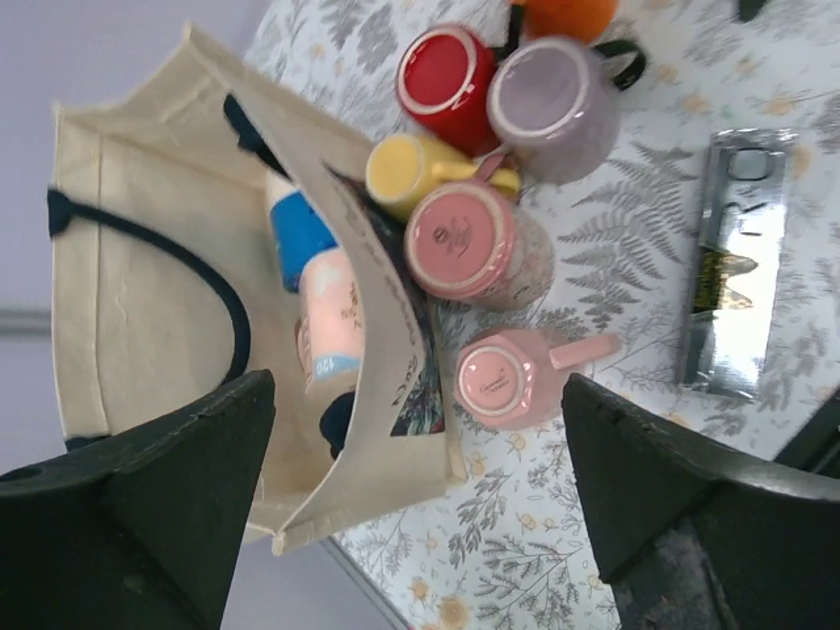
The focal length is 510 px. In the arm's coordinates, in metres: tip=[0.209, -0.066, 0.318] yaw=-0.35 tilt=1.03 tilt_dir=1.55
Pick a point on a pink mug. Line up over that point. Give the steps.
Pink mug: pixel (512, 377)
Going straight down, the gripper lands at: (598, 370)
Gap right in the picture: about -0.037 m
Gap up in the picture: about -0.003 m
Picture right, in the arm's axes = (cos(yaw), sin(yaw)) = (cos(-0.35), sin(-0.35)) = (0.939, -0.343)
Picture up, in the arm's axes = (-sin(yaw), cos(yaw)) = (0.343, 0.939)
Move = gap right * picture right + gap up * picture up = -0.037 * (0.939, -0.343) + (-0.003) * (0.343, 0.939) = (-0.036, 0.010) m
Goal = tip + move = (0.209, -0.066) + (-0.036, 0.010) = (0.173, -0.056) m
Distance to move = sqrt((-0.036)^2 + 0.010^2) = 0.037 m
Already lined up (within 0.02 m)? 0.037 >= 0.02, so no
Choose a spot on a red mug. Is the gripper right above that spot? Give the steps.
Red mug: pixel (448, 66)
Going straight down, the gripper lands at: (598, 370)
Gap right in the picture: about -0.096 m
Gap up in the picture: about 0.242 m
Picture right, in the arm's axes = (cos(yaw), sin(yaw)) = (cos(-0.35), sin(-0.35)) = (0.939, -0.343)
Picture up, in the arm's axes = (-sin(yaw), cos(yaw)) = (0.343, 0.939)
Move = gap right * picture right + gap up * picture up = -0.096 * (0.939, -0.343) + 0.242 * (0.343, 0.939) = (-0.007, 0.260) m
Goal = tip + move = (0.209, -0.066) + (-0.007, 0.260) = (0.202, 0.194) m
Distance to move = sqrt((-0.007)^2 + 0.260^2) = 0.260 m
Lined up (within 0.02 m)? 0.260 >= 0.02, so no
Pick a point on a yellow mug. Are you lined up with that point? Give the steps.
Yellow mug: pixel (410, 164)
Going straight down, the gripper lands at: (598, 370)
Gap right in the picture: about -0.121 m
Gap up in the picture: about 0.159 m
Picture right, in the arm's axes = (cos(yaw), sin(yaw)) = (cos(-0.35), sin(-0.35)) = (0.939, -0.343)
Picture up, in the arm's axes = (-sin(yaw), cos(yaw)) = (0.343, 0.939)
Move = gap right * picture right + gap up * picture up = -0.121 * (0.939, -0.343) + 0.159 * (0.343, 0.939) = (-0.059, 0.191) m
Goal = tip + move = (0.209, -0.066) + (-0.059, 0.191) = (0.150, 0.125) m
Distance to move = sqrt((-0.059)^2 + 0.191^2) = 0.200 m
Lined up (within 0.02 m)? 0.200 >= 0.02, so no
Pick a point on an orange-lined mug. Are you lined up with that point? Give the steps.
Orange-lined mug: pixel (582, 20)
Going straight down, the gripper lands at: (598, 370)
Gap right in the picture: about -0.001 m
Gap up in the picture: about 0.284 m
Picture right, in the arm's axes = (cos(yaw), sin(yaw)) = (cos(-0.35), sin(-0.35)) = (0.939, -0.343)
Picture up, in the arm's axes = (-sin(yaw), cos(yaw)) = (0.343, 0.939)
Move = gap right * picture right + gap up * picture up = -0.001 * (0.939, -0.343) + 0.284 * (0.343, 0.939) = (0.096, 0.267) m
Goal = tip + move = (0.209, -0.066) + (0.096, 0.267) = (0.305, 0.201) m
Distance to move = sqrt(0.096^2 + 0.267^2) = 0.284 m
Lined up (within 0.02 m)? 0.284 >= 0.02, so no
